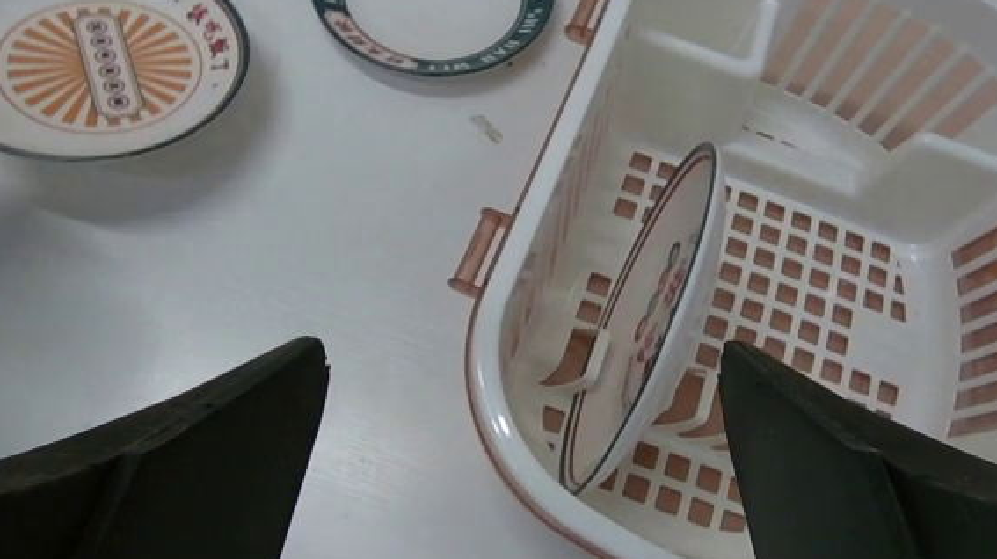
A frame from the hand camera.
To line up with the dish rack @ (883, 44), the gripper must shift right.
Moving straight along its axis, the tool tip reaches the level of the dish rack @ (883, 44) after 13.7 in.
